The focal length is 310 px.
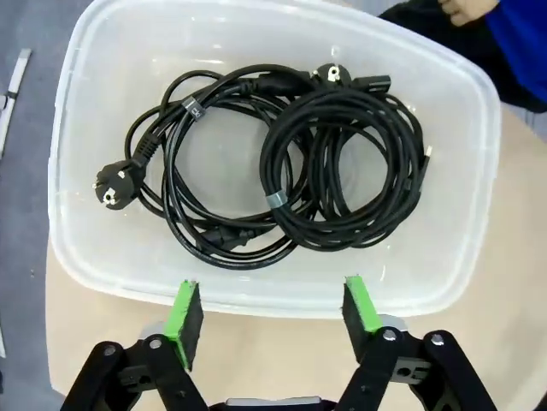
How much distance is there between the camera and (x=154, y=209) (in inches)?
10.48

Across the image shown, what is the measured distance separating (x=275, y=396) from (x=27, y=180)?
1.328 metres

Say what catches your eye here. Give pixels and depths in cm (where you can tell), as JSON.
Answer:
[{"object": "clear plastic bin", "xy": [76, 249]}, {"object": "round power plug", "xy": [113, 182], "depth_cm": 21.8}]

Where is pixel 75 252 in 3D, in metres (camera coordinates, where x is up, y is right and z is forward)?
(-0.028, -0.137, 0.184)

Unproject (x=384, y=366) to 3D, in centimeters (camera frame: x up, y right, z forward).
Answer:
(-4.9, 3.5, 8.5)

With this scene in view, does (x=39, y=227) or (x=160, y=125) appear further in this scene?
(x=39, y=227)

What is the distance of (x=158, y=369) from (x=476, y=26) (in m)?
0.628

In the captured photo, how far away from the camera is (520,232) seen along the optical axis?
14.47 inches

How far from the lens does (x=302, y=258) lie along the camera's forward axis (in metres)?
0.324

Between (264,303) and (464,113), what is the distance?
23.3 cm

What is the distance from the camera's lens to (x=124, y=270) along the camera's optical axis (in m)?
0.207

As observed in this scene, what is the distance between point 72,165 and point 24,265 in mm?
1408

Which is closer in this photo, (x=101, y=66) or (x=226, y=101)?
(x=101, y=66)

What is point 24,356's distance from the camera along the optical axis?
1178mm

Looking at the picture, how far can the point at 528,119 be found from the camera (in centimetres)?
129.8

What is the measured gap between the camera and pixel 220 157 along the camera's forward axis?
281 mm

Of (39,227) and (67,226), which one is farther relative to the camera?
(39,227)

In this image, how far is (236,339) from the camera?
13.18 inches
